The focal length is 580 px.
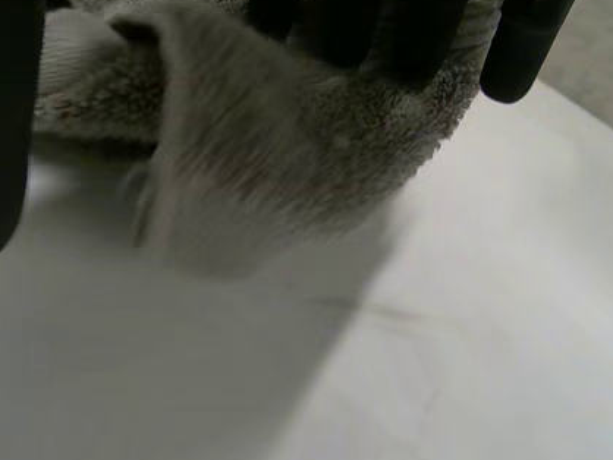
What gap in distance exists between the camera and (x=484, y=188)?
291 mm

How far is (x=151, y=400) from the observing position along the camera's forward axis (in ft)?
0.407

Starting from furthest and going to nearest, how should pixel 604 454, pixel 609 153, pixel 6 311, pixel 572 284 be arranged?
pixel 609 153
pixel 572 284
pixel 604 454
pixel 6 311

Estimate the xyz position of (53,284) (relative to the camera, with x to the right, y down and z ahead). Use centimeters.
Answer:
(-5.9, 1.3, 13.0)

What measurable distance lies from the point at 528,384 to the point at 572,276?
92mm

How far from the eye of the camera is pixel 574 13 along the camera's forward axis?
1.857 ft

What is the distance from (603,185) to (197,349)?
1.165 feet

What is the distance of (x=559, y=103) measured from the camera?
0.552 m

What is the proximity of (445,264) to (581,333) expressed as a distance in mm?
65

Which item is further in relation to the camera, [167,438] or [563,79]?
[563,79]

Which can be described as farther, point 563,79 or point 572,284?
point 563,79

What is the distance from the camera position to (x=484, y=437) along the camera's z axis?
168 millimetres

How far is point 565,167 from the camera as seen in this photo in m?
0.386

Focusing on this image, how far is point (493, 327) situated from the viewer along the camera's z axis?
20.8 centimetres

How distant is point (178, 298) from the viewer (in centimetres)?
14.5

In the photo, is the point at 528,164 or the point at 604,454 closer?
the point at 604,454

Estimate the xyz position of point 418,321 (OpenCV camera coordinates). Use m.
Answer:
(0.036, 0.029, 0.189)

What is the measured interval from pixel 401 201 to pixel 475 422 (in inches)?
3.76

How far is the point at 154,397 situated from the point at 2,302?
39 millimetres

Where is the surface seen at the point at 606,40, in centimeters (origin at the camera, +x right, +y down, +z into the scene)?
(28.6, -18.2, 56.8)

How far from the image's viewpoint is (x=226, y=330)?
5.78 inches

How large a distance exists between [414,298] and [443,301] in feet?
0.046

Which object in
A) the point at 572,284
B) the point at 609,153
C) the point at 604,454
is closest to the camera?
the point at 604,454
